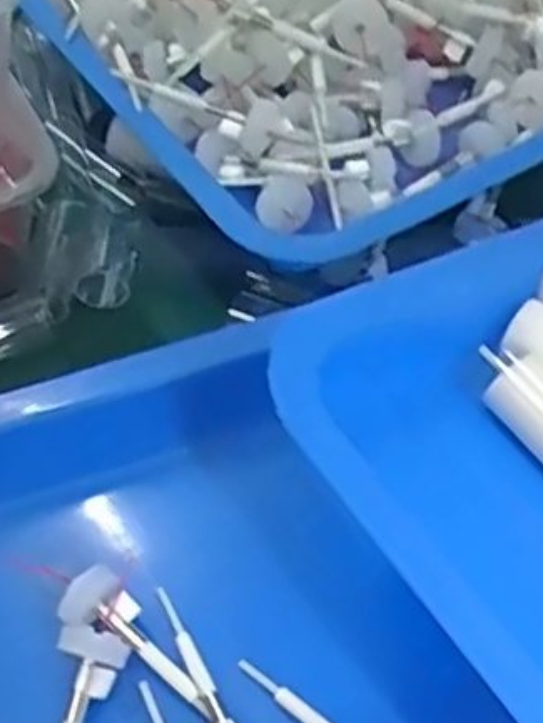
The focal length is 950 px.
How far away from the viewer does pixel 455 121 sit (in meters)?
0.401

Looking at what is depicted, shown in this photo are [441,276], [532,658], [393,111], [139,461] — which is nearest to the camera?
[532,658]

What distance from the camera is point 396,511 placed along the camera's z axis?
0.829 ft

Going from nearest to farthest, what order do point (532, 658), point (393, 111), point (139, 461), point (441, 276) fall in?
point (532, 658) < point (441, 276) < point (139, 461) < point (393, 111)

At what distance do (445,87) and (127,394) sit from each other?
0.217 meters

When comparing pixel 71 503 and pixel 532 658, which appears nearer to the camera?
pixel 532 658

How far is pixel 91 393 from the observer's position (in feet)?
0.995

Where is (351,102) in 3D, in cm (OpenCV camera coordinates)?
(3.2, -10.5, 40.9)

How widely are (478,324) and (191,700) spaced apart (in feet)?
0.460

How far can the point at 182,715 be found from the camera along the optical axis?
0.260m

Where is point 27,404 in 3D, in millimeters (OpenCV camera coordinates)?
(-78, 14, 298)

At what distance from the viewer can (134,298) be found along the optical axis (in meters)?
0.389

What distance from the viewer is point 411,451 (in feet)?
0.857

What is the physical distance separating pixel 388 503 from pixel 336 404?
3.0 centimetres

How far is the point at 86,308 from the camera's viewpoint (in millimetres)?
377

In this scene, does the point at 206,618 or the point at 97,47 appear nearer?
the point at 206,618

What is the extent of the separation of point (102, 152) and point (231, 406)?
167mm

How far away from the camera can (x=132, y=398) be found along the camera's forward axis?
30.3 centimetres

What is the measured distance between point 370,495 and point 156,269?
0.177 meters

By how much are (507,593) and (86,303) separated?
0.662ft

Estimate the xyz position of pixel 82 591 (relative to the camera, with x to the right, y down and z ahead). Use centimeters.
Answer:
(-5.6, 6.8, 27.2)

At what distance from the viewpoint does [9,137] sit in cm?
35.7

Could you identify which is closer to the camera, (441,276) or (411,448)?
(411,448)
